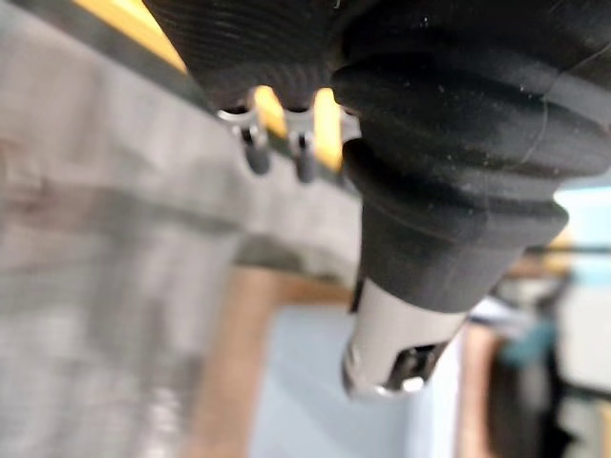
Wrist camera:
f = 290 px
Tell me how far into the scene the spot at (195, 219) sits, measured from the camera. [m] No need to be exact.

0.58 meters

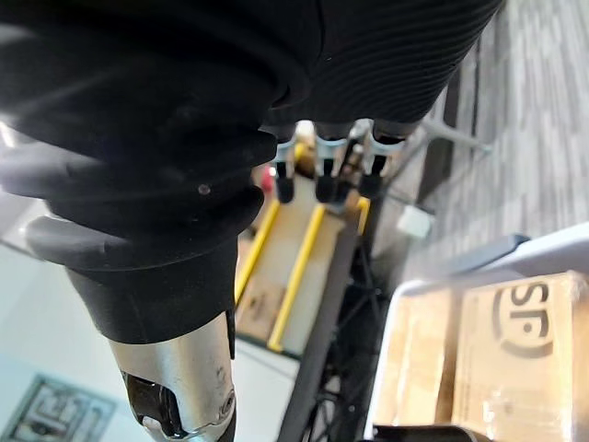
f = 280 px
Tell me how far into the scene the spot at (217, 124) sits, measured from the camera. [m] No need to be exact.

0.06 meters

